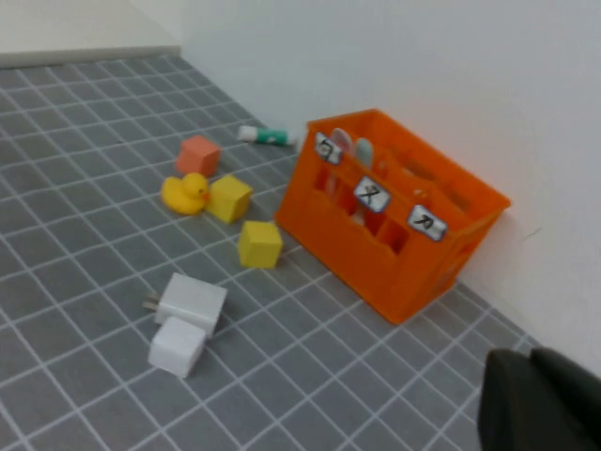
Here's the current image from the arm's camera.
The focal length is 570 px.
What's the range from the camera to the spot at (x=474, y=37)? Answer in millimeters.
634mm

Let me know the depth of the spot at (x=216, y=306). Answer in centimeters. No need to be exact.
50cm

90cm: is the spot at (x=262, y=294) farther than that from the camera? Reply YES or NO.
NO

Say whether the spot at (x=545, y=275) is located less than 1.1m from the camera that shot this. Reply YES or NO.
YES

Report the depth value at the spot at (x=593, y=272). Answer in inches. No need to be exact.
24in

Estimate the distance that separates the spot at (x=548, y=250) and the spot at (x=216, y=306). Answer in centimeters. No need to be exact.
38cm

